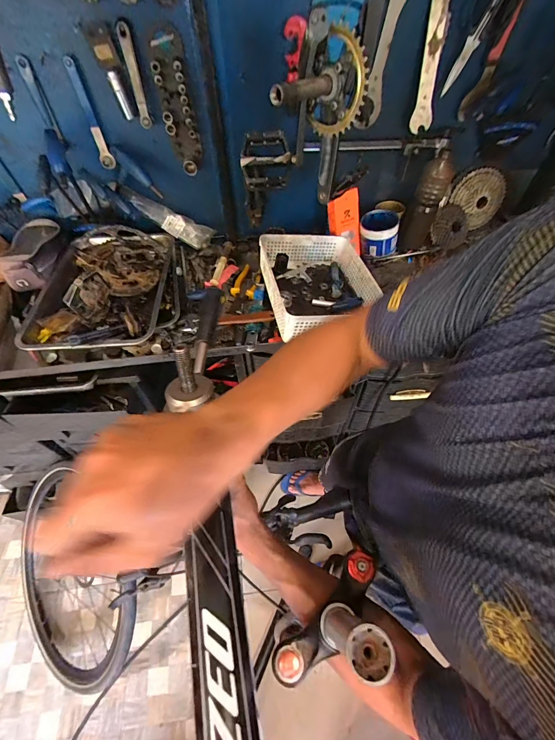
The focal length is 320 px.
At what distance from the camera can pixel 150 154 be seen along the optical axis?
2.551 ft

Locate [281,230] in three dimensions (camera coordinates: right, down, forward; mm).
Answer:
(12, -427, 992)

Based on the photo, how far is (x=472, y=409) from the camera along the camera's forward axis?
231 millimetres

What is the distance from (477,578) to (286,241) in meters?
0.811

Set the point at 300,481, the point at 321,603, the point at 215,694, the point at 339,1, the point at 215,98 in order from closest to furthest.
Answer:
the point at 215,694 → the point at 321,603 → the point at 339,1 → the point at 215,98 → the point at 300,481

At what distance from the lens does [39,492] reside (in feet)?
3.737

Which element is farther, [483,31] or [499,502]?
[483,31]

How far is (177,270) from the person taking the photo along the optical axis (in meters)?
0.935

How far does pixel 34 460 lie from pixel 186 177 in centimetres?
104.7

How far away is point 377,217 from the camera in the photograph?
92.3cm

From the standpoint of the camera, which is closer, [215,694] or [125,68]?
[215,694]

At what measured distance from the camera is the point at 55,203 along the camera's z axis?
793 millimetres

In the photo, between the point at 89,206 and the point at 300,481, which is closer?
the point at 89,206

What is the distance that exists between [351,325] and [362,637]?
265 mm

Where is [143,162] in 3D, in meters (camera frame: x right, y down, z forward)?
(-0.329, -0.509, 0.796)

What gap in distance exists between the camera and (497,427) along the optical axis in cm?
21.4

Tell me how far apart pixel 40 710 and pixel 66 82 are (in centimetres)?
175.9

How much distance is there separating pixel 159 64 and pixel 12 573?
5.661 feet

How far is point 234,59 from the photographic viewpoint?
2.289ft

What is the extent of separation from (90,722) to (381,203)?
181.3 cm

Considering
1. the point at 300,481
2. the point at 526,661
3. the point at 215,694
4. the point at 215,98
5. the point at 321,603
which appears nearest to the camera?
the point at 526,661

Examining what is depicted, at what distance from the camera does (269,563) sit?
0.393 meters

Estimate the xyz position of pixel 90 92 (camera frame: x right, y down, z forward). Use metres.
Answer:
(-0.391, -0.581, 0.679)
